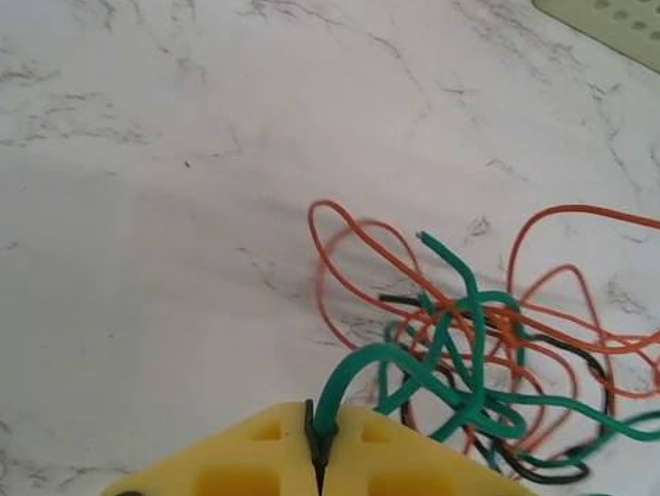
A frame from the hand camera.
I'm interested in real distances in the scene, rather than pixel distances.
The distance of pixel 152,425 from pixel 290,105 is about 5.4in.
Measured in 3D, the distance from pixel 380,470 to pixel 414,237 is 6.8in.
The distance of pixel 642,432 from pixel 507,53 is about 8.0in.
The depth of pixel 507,53 is 11.8in.
The distance from the camera to pixel 414,237 comes out to 9.3in.
From where the picture was taken, pixel 152,425 is about 6.7in away.
Given pixel 197,99 and pixel 380,470, the farther one from the lens is pixel 197,99.
